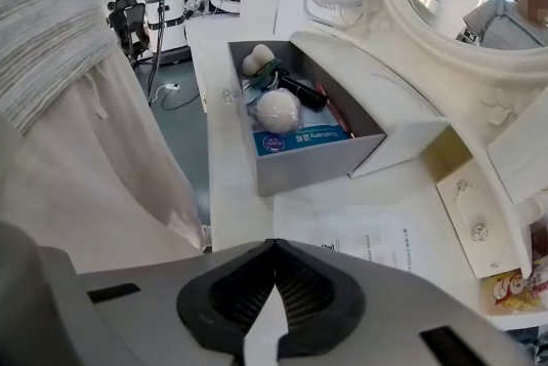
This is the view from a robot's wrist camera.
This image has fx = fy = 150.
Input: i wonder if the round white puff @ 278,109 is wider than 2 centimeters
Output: yep
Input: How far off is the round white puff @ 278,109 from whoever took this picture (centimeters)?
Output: approximately 13.7 centimeters
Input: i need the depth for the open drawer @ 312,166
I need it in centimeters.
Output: approximately 11.6 centimeters
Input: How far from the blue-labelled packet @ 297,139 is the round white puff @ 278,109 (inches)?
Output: approximately 1.8 inches
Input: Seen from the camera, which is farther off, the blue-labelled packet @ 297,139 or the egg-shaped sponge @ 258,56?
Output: the egg-shaped sponge
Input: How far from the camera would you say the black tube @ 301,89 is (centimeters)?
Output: approximately 19.5 centimeters
